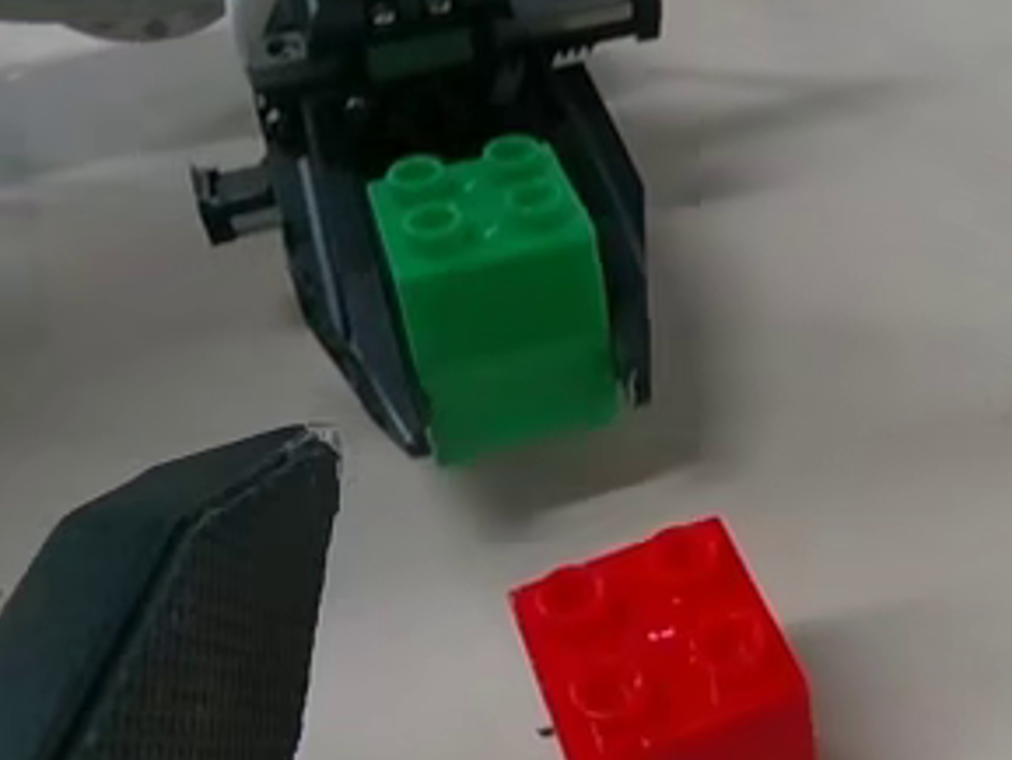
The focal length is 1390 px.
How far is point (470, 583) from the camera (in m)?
0.232
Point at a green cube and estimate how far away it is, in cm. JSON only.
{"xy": [484, 239], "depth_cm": 21.2}
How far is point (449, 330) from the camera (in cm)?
21.2
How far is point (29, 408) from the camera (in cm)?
27.8
